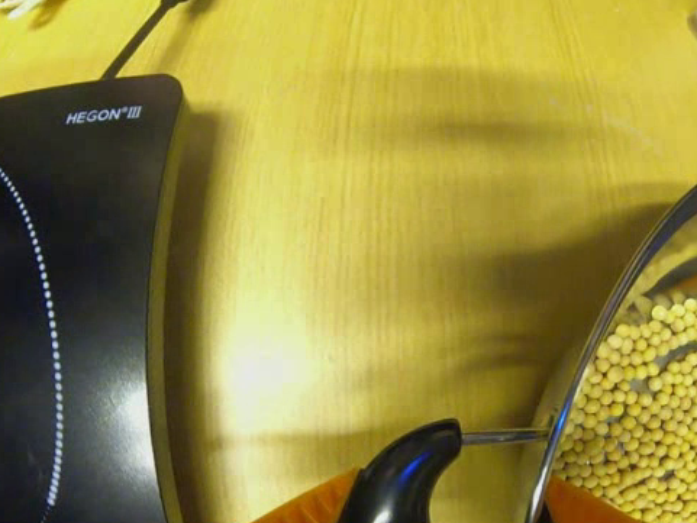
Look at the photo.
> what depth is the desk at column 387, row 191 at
182 millimeters
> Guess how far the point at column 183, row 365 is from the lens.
166 millimeters
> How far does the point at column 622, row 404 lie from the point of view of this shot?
159 millimeters
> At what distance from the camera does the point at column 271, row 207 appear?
179 millimeters
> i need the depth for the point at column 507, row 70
198 millimeters
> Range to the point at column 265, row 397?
165 millimeters
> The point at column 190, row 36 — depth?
193 millimeters
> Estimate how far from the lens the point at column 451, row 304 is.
174 millimeters
